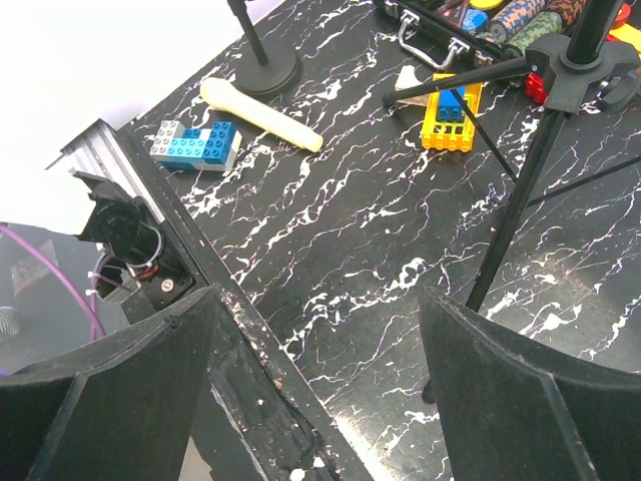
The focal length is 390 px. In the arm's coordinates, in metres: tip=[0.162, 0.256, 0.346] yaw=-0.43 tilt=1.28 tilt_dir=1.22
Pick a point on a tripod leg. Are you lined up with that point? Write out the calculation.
Tripod leg: at (521, 200)
Going straight down, the gripper lands at: (397, 374)
Error right in the image ≈ 0.119 m
Error up in the image ≈ 0.110 m
Image right, in the arm's axes = (cos(yaw), sin(yaw)) = (cos(-0.43), sin(-0.43)) = (0.909, -0.417)
Image up, in the arm's axes = (-sin(yaw), cos(yaw)) = (0.417, 0.909)
Move = error right × image right + error up × image up = 0.119 × (0.909, -0.417) + 0.110 × (0.417, 0.909) = (0.154, 0.050) m
New position = tip + move = (0.162, 0.256) + (0.154, 0.050) = (0.316, 0.306) m
Distance to move = √(0.154² + 0.050²) = 0.162 m
Lined up (within 0.02 m)? 0.162 ≥ 0.02, so no
